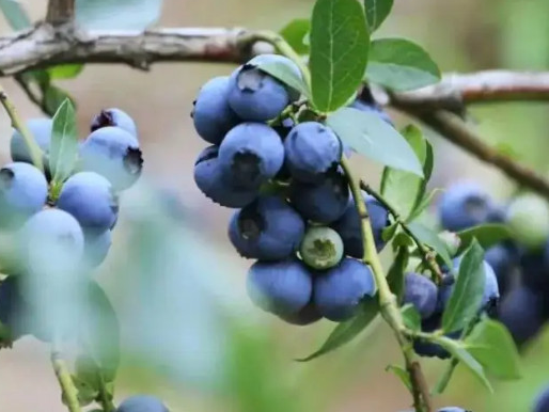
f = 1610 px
In this image, is the blueberry seen at (266, 230) narrower than 30mm? Answer yes or no.
Answer: Yes
Figure out the length of the blueberry cluster seen at (283, 195). [millimetres]
Answer: Roughly 57mm at its longest.
Depth estimate for the blueberry cluster seen at (283, 195), please. [millimetres]
Answer: 351mm, roughly.
How much jaw opening does the blueberry cluster seen at (283, 195) require in millimetres?
Answer: About 39mm.
